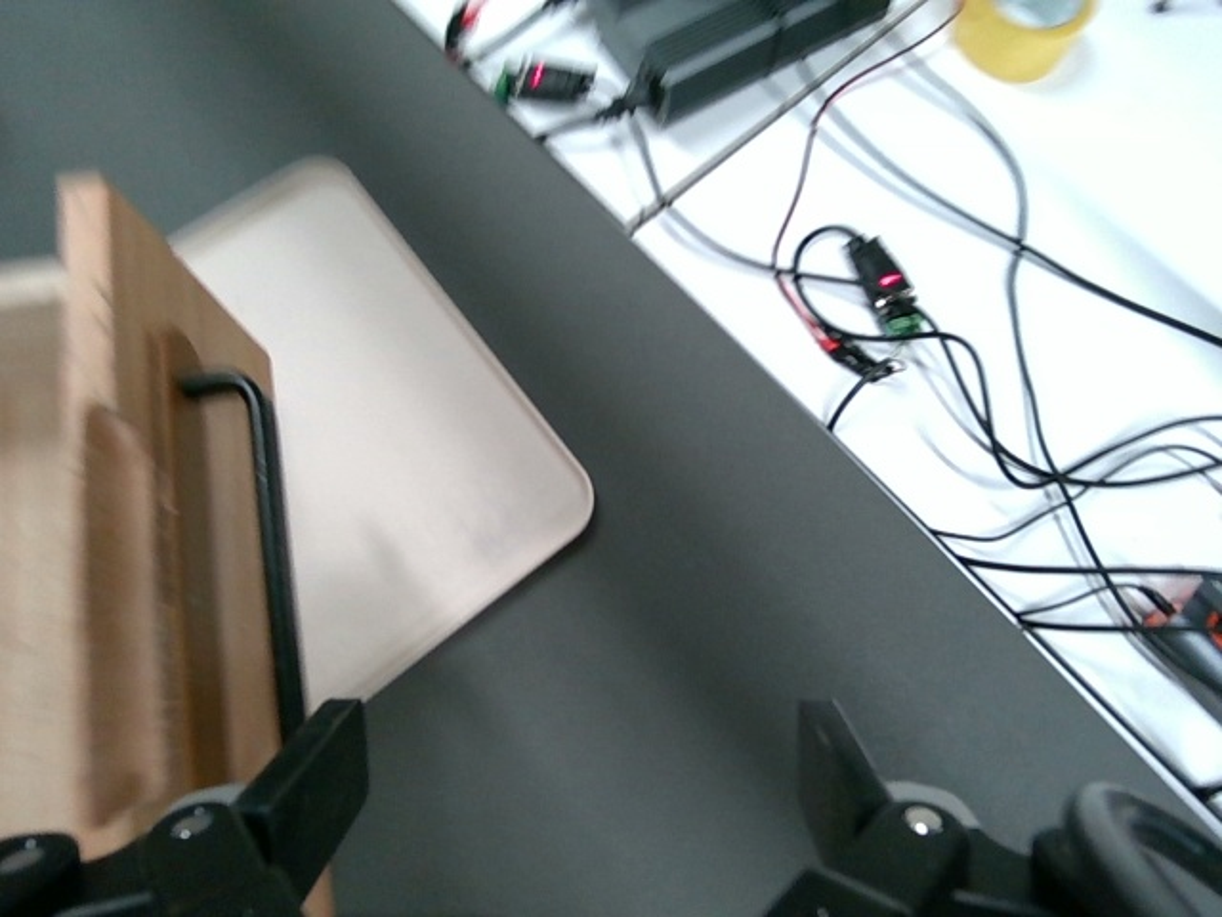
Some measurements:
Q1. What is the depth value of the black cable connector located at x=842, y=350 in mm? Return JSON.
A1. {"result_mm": 581}

